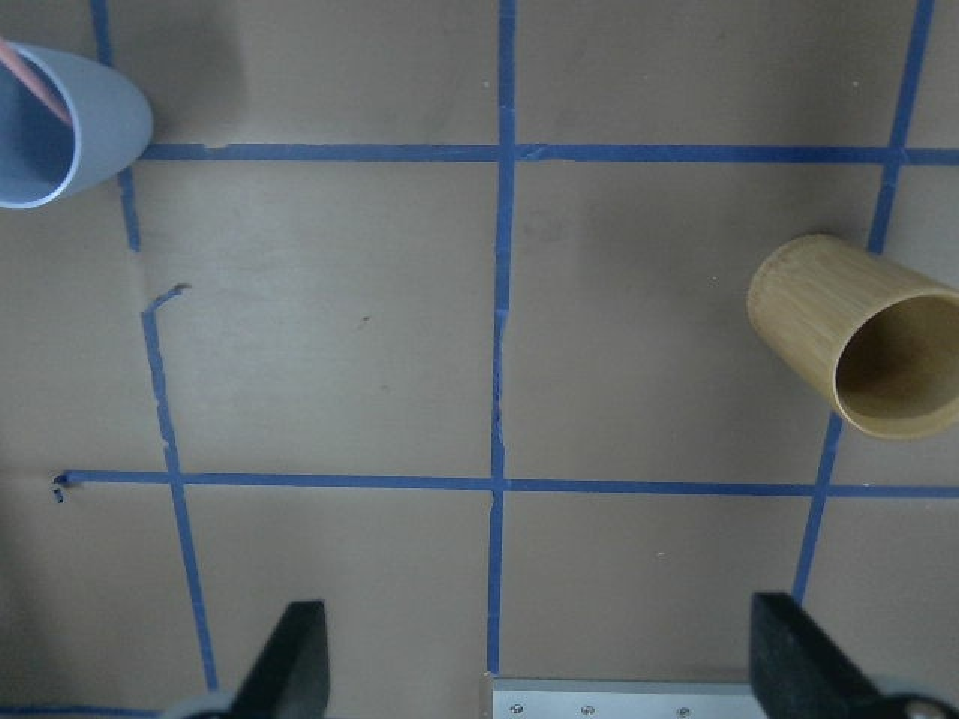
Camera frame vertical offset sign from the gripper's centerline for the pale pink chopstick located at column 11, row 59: Up.
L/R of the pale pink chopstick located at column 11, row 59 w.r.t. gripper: Left.
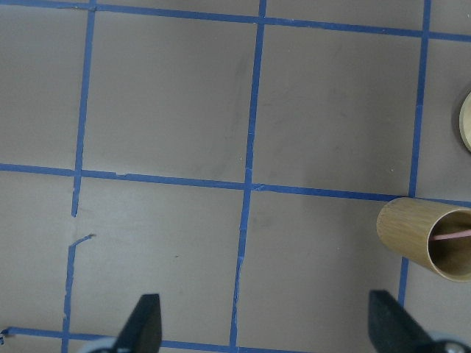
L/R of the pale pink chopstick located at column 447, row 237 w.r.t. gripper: Right.
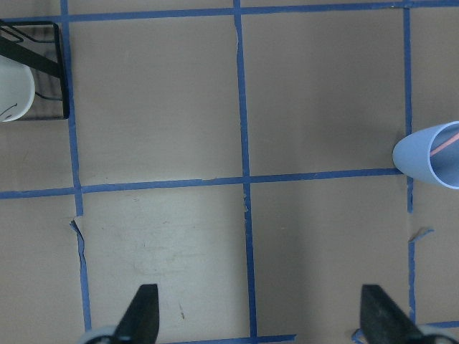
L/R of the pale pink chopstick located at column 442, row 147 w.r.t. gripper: Right.
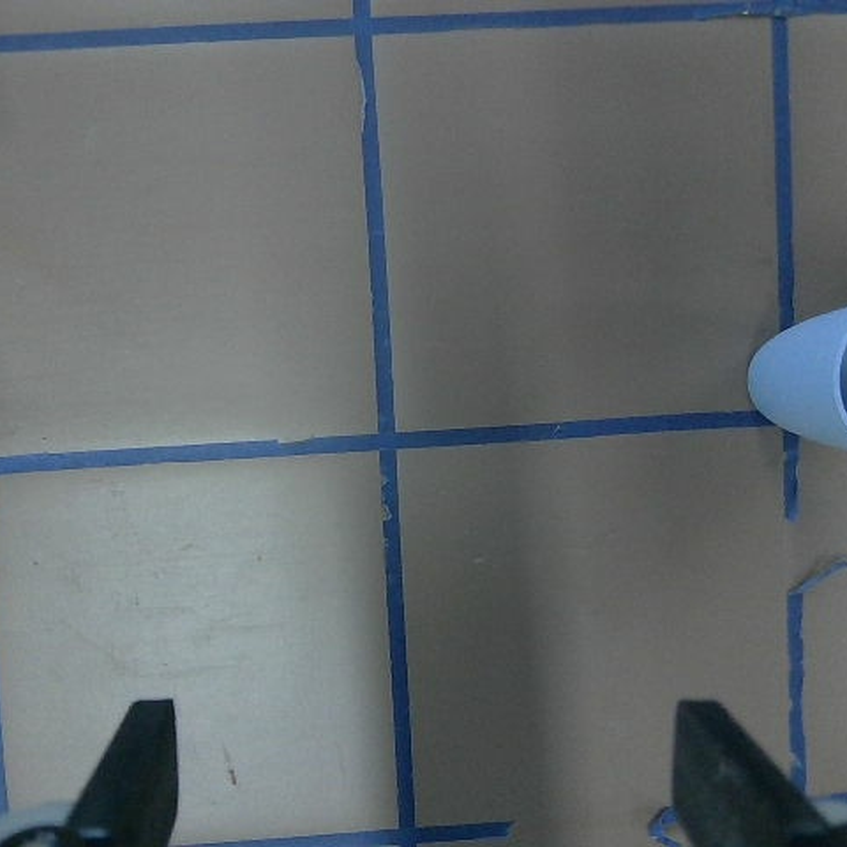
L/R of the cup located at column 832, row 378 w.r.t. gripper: Right.
